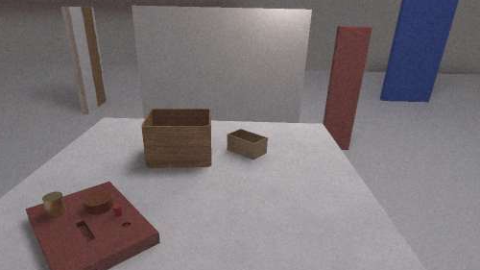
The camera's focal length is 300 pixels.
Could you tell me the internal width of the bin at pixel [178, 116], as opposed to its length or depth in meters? 0.092
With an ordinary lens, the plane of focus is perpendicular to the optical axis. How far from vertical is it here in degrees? 22
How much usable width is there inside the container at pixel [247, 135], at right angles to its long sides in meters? 0.038
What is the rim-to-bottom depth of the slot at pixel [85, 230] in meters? 0.007
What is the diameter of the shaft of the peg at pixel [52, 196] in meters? 0.021
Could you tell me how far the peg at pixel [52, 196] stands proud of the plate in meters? 0.024
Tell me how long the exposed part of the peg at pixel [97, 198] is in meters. 0.013
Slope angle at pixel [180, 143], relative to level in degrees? 90
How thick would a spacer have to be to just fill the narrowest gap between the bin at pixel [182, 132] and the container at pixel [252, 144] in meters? 0.030
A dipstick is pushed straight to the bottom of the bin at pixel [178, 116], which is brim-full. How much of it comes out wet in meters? 0.073
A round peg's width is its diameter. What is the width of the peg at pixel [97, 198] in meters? 0.034
